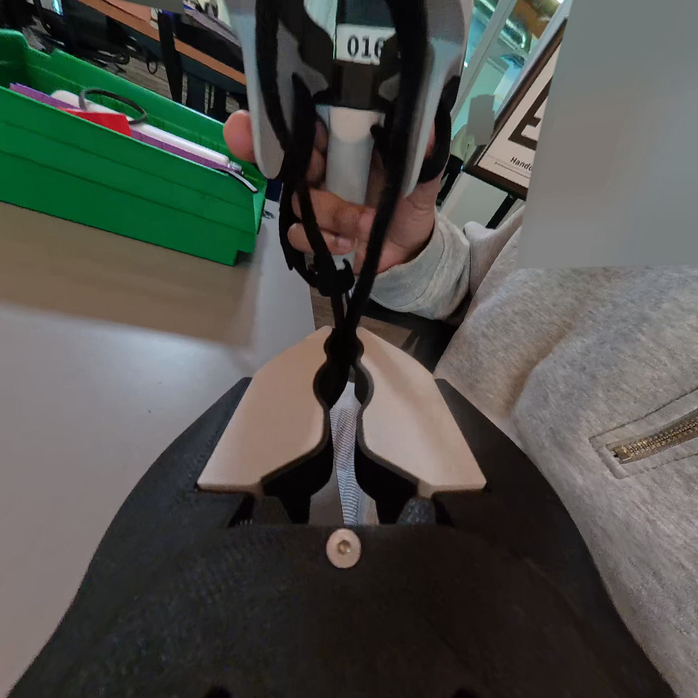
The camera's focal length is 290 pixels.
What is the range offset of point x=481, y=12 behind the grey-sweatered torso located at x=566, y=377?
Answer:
145.6 in
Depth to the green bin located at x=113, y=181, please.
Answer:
10.8 in
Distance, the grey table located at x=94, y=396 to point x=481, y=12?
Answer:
241.7 in
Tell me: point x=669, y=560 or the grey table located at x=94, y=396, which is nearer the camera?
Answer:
point x=669, y=560
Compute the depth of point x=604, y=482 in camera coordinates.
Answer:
6.5 in
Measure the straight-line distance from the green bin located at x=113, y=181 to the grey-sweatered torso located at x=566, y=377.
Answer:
16.3 in
